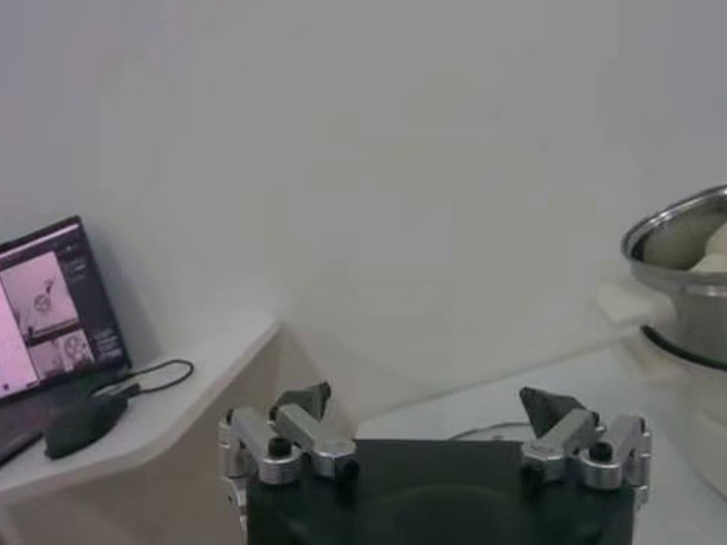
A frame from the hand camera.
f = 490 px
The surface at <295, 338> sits 79cm from the camera.
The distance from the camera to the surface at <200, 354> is 73cm.
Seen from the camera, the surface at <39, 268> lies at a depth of 82cm.
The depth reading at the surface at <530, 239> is 67cm.
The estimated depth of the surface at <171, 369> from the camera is 71cm.
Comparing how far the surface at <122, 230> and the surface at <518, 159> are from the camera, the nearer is the surface at <518, 159>.
